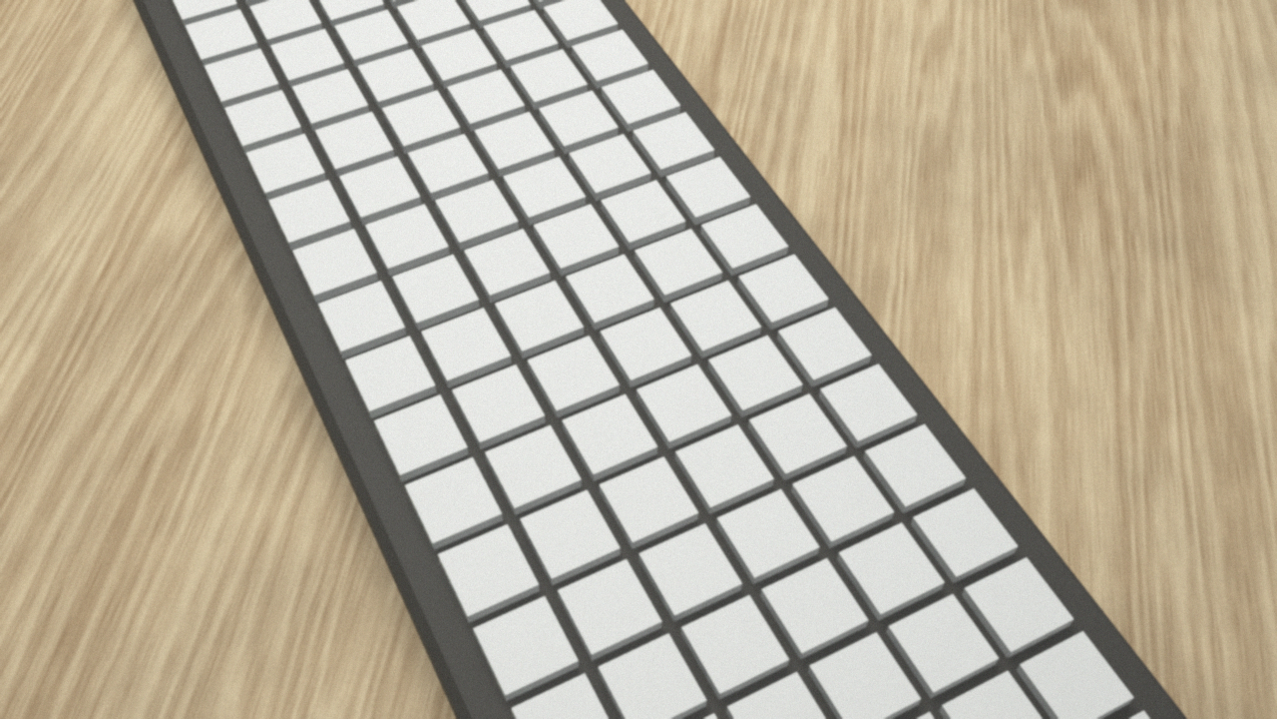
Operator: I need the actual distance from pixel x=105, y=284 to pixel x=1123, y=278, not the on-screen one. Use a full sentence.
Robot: In the real scene, pixel x=105, y=284 and pixel x=1123, y=278 are separated by 26.6 cm, point to point.
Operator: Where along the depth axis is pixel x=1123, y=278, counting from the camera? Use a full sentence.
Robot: In camera coordinates, pixel x=1123, y=278 has a depth of 35.4 cm.
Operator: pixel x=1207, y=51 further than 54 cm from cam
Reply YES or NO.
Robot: NO
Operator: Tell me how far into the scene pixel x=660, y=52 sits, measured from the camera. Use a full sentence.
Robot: From where the picture was taken, pixel x=660, y=52 is about 38.4 cm away.
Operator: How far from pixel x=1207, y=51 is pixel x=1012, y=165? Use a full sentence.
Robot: Measured in 3D, the distance from pixel x=1012, y=165 to pixel x=1207, y=51 is 8.4 cm.
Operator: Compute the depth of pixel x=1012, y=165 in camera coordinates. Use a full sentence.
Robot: The depth of pixel x=1012, y=165 is 37.8 cm.
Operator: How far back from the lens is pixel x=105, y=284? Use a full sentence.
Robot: Seen from the camera, pixel x=105, y=284 lies at a depth of 34.8 cm.
